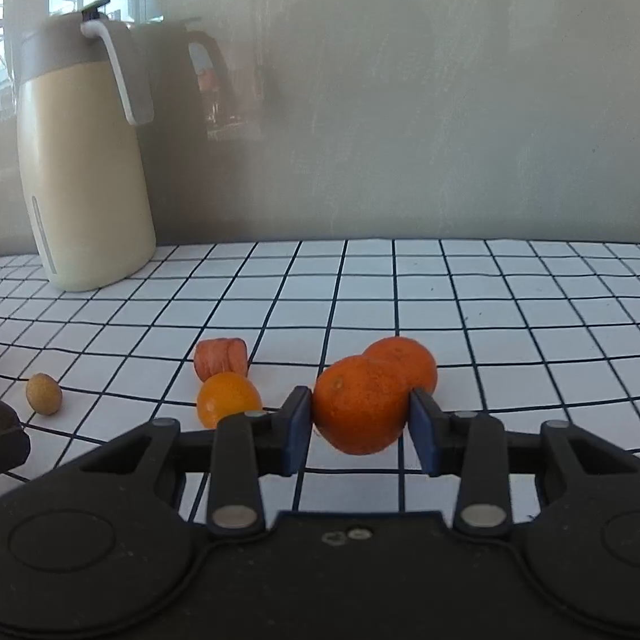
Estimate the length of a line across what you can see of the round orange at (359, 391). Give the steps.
Real size ≈ 3.5 cm
Endpoints: (359, 356), (359, 454)
Apparent size = 454 - 356 = 98 px
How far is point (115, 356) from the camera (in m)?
0.27
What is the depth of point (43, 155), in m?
0.29
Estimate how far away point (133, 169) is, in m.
0.36
